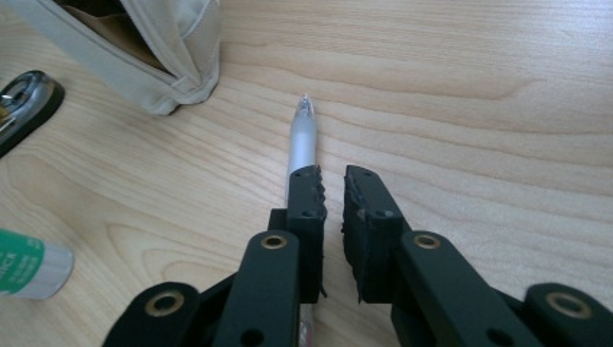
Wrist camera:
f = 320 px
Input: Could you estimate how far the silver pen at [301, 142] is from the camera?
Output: 123 mm
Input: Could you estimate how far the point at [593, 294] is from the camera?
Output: 87 mm
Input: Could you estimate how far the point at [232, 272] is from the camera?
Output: 118 mm
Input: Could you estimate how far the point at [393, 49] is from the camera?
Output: 152 mm
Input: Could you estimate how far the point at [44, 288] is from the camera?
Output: 140 mm
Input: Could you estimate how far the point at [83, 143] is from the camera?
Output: 195 mm
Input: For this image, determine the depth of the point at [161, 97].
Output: 172 mm
